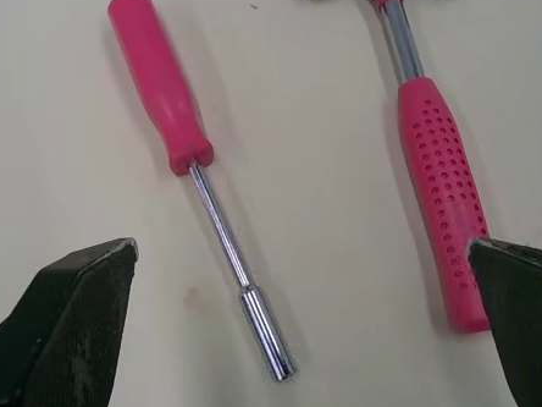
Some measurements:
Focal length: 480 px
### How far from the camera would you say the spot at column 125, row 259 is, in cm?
9.4 cm

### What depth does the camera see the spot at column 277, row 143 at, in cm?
20.6 cm

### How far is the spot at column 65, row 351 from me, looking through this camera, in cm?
6.5 cm

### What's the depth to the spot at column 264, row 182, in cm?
19.9 cm

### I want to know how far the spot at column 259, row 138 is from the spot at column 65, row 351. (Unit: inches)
6.0 in

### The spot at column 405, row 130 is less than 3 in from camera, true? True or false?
false

